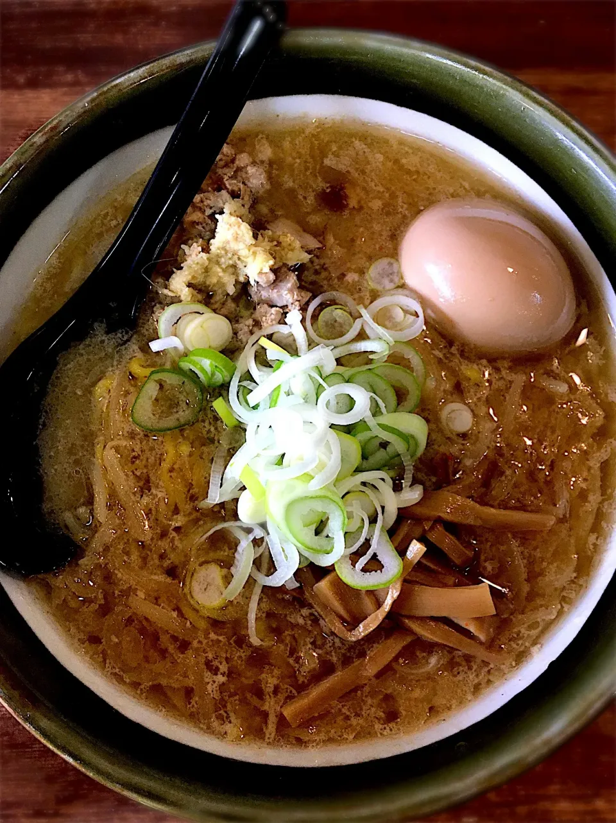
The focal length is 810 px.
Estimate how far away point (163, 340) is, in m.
0.251
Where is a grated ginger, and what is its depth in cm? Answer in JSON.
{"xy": [233, 258], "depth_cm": 25.1}
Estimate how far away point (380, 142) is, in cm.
27.1
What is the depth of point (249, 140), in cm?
26.9
